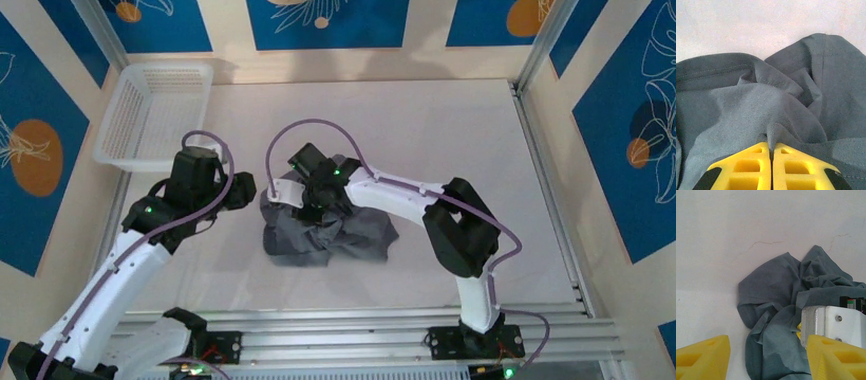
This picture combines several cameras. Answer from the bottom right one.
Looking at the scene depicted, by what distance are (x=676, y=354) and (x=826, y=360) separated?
0.215ft

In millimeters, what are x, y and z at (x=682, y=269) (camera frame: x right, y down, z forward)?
(-171, -29, 293)

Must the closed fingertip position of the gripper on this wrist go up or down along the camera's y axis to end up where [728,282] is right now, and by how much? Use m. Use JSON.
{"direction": "up", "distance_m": 0.040}

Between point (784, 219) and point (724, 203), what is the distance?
0.154 meters

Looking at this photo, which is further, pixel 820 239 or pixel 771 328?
pixel 820 239

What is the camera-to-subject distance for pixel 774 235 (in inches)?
15.12

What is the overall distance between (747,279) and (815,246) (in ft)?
0.689

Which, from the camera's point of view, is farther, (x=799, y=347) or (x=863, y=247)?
(x=863, y=247)

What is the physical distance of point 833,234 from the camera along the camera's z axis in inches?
17.78

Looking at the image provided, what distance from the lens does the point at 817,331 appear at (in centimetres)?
13.8

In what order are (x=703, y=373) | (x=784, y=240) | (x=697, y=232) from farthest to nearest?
(x=784, y=240), (x=697, y=232), (x=703, y=373)

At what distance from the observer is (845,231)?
1.543ft

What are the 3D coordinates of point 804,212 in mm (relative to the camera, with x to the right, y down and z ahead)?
(94, -204, 440)

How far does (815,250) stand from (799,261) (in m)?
0.064

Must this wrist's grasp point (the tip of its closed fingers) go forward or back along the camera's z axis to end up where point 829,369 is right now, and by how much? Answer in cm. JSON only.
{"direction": "back", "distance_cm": 3.0}

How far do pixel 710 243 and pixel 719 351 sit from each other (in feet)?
0.974

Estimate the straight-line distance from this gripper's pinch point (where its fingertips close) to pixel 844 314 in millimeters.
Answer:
88

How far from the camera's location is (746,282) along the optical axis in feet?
1.029

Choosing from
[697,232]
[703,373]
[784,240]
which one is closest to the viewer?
[703,373]

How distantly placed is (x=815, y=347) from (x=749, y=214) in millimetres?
370

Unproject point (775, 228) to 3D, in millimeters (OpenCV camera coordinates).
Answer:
(10, -143, 391)

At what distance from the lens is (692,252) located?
30.9 centimetres

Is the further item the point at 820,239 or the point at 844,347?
the point at 820,239

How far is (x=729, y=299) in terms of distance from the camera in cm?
30.5

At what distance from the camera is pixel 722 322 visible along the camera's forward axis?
0.947 feet

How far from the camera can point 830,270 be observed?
0.403 metres

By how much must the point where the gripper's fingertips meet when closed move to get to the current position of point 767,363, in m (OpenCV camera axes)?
(-0.004, 0.110, 0.191)
